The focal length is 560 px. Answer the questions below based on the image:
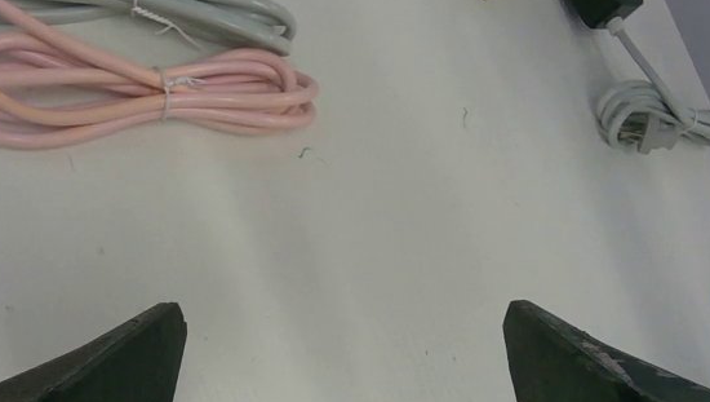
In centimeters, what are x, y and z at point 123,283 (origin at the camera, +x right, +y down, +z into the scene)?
(-10.6, 3.8, 25.3)

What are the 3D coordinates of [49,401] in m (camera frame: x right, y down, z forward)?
(-0.046, 0.030, 0.081)

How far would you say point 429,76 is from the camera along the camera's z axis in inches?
15.69

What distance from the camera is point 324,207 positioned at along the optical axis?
32.1cm

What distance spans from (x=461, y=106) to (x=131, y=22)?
223mm

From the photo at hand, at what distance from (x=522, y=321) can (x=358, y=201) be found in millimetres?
207

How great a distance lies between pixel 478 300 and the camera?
1.169 ft

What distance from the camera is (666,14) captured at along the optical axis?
0.62 meters

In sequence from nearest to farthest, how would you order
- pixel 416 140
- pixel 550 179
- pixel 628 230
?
1. pixel 416 140
2. pixel 550 179
3. pixel 628 230

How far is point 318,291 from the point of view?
0.30 metres

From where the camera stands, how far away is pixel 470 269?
361 mm

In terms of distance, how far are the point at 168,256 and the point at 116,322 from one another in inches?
1.53

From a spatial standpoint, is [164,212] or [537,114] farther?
[537,114]

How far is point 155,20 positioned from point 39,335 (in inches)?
6.34

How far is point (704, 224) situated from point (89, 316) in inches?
20.84

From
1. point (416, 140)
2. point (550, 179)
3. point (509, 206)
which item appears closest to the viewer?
point (416, 140)

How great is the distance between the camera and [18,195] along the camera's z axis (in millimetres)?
243

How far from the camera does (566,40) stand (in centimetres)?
49.9

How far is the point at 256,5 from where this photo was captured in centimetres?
29.7

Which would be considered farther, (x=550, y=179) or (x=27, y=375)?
(x=550, y=179)

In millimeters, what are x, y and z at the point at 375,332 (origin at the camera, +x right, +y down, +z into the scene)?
(11, 74, 310)

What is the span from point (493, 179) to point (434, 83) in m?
0.08

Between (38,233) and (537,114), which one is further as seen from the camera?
(537,114)
